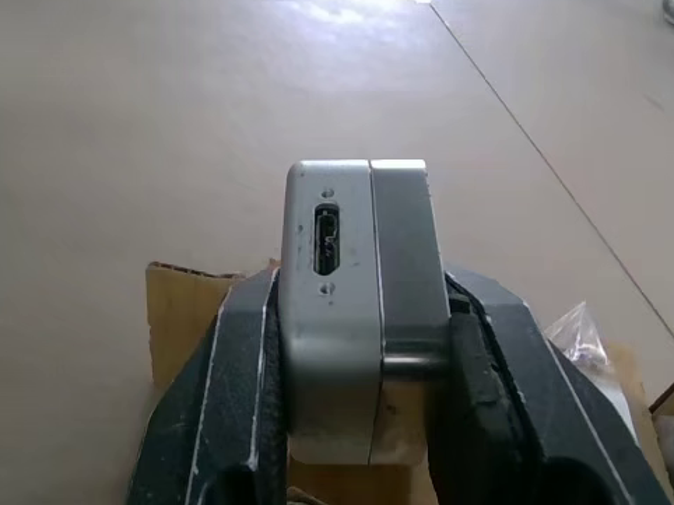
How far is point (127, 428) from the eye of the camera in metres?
0.14

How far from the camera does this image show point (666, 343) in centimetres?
20.5

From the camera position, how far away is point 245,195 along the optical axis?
22.2 centimetres

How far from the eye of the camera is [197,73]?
0.28 m

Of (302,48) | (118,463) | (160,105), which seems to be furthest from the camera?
(302,48)

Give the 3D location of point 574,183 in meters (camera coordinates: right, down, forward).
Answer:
(0.112, -0.033, 0.270)

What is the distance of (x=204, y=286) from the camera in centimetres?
12.3

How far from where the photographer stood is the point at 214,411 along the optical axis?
0.197 feet

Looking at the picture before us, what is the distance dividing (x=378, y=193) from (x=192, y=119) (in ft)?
0.62

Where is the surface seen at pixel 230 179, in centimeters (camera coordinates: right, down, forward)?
(-4.5, -3.0, 22.7)

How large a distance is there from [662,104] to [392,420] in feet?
1.19

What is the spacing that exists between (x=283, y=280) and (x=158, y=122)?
0.634ft

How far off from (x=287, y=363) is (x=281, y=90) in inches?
9.25

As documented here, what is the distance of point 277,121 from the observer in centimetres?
26.4

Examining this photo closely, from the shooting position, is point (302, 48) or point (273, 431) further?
point (302, 48)

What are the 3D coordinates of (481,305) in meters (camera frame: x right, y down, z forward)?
(0.020, 0.007, 0.077)

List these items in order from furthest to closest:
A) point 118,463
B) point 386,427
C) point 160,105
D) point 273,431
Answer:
point 160,105
point 118,463
point 386,427
point 273,431

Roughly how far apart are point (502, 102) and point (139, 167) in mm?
207

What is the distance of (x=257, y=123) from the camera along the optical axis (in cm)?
25.9

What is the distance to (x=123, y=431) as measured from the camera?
144 mm

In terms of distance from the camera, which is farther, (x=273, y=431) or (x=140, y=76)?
(x=140, y=76)

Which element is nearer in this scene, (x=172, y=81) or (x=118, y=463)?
(x=118, y=463)

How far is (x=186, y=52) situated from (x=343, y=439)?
266mm
